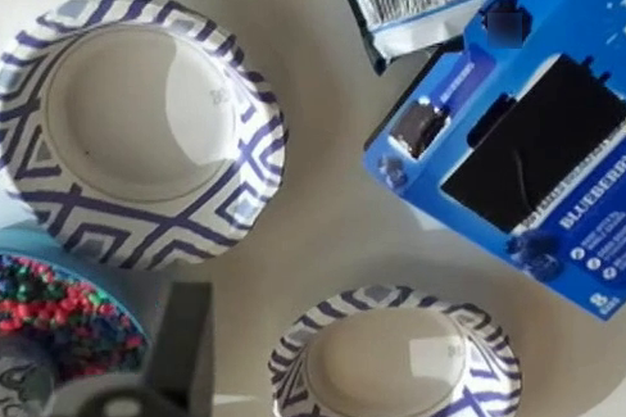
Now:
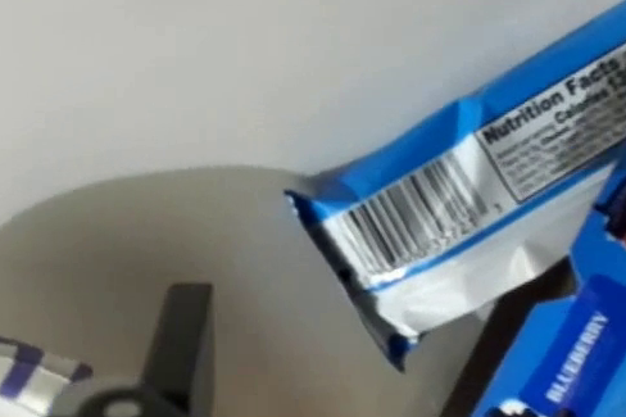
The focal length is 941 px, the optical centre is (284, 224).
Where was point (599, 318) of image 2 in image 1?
[471, 64]
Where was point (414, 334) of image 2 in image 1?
[388, 58]
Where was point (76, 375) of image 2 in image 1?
[229, 38]
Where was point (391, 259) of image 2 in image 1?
[382, 18]
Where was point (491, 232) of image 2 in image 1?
[430, 14]
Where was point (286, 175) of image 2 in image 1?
out of view
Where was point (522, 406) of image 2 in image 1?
[428, 100]
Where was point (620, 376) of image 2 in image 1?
[475, 95]
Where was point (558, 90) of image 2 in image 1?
out of view
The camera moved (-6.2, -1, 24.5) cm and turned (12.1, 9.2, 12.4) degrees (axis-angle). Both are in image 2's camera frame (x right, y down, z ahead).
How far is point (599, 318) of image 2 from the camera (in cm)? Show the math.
Match in image 1: (471, 64)
Lens distortion: small
Corrected for the turn = (471, 64) rotated by (-12.1, -9.2, -12.4) degrees = (300, 245)
Disparity in x = 300 - 599 = -299 px
Pixels from centre = 300 - 284 = 16 px
Depth = (focal length * move right - pixels from centre * move ahead) / disparity = (941 * (-6.2) - 16 * 24.5) / (-299) = (-5834.2 - 392) / (-299) = -6226.2 / (-299) = 20.8 cm
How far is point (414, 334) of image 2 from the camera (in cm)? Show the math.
Match in image 1: (388, 58)
Lens distortion: small
Corrected for the turn = (388, 58) rotated by (-12.1, -9.2, -12.4) degrees = (221, 256)
Disparity in x = 221 - 414 = -193 px
Pixels from centre = 221 - 284 = -63 px
Depth = (focal length * move right - pixels from centre * move ahead) / disparity = (941 * (-6.2) - (-63) * 24.5) / (-193) = (-5834.2 - (-1543.5)) / (-193) = -4290.7 / (-193) = 22.2 cm
